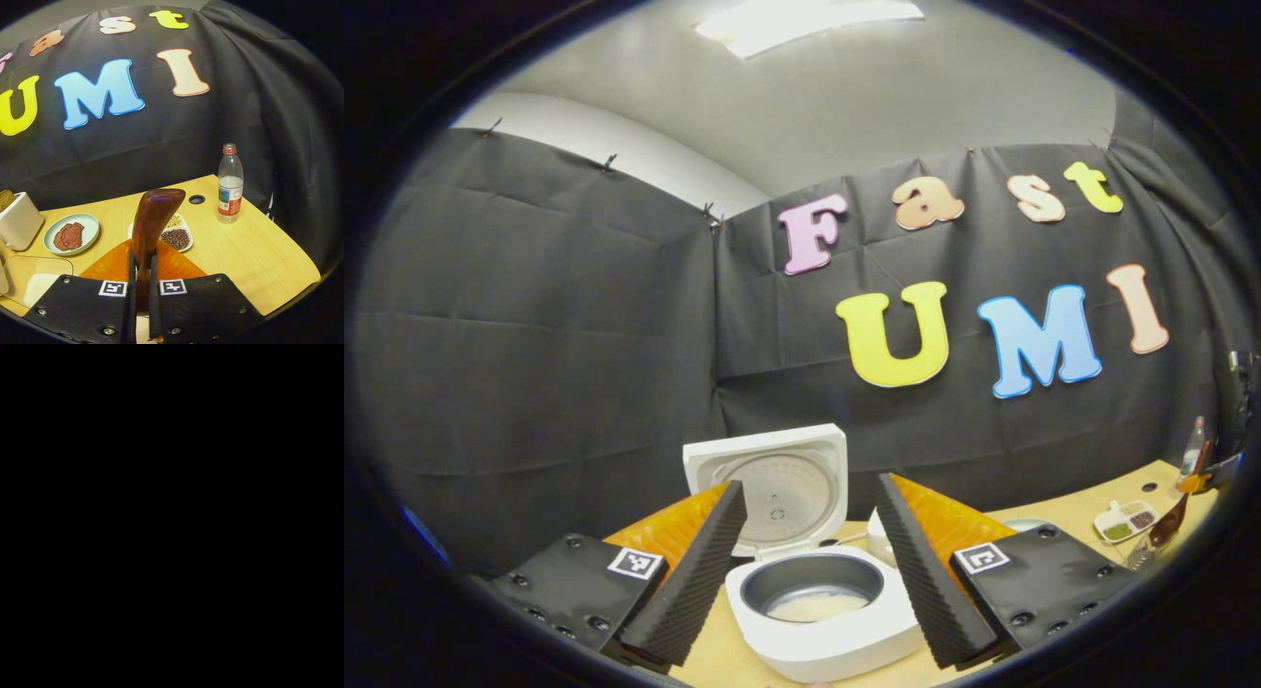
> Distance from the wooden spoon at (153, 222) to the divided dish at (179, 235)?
301 mm
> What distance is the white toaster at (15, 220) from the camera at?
268 mm
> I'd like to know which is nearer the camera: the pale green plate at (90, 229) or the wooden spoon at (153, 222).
The wooden spoon
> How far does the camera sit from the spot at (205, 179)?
642 mm
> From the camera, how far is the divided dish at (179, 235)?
350 mm
